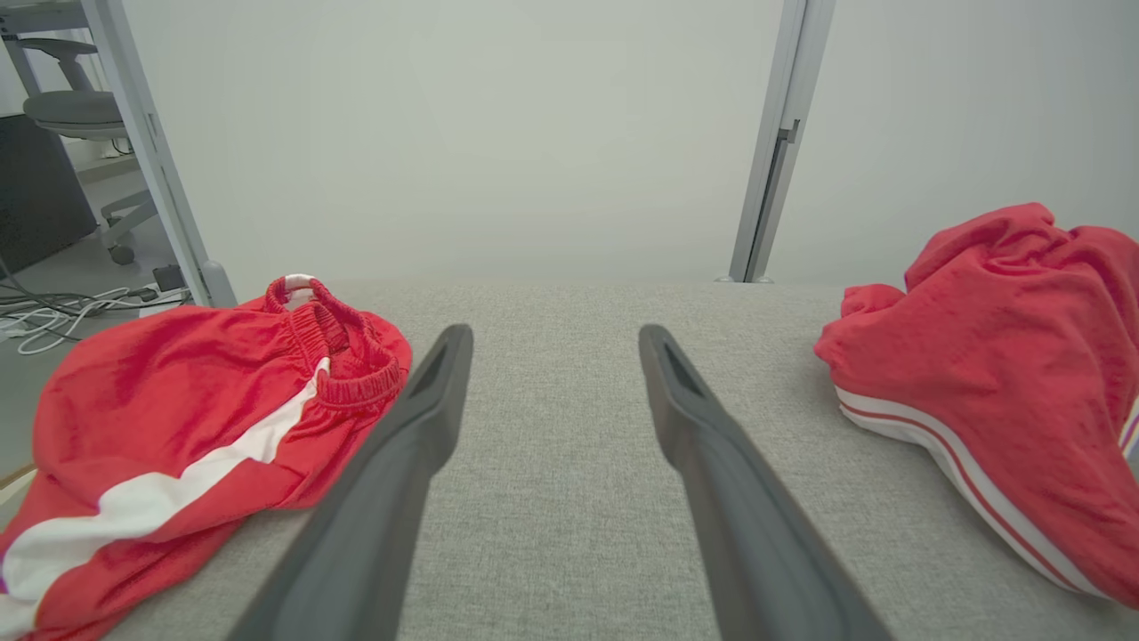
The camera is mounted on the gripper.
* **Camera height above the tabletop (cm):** 20.8
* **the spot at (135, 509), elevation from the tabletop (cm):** 3.7
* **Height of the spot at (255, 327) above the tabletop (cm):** 4.2
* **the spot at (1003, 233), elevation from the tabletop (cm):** 12.5
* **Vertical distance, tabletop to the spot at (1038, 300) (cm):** 10.6
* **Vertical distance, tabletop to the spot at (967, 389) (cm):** 6.2
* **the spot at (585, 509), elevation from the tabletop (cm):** 0.0
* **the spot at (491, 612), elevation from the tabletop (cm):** 0.0
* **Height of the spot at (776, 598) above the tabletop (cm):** 15.2
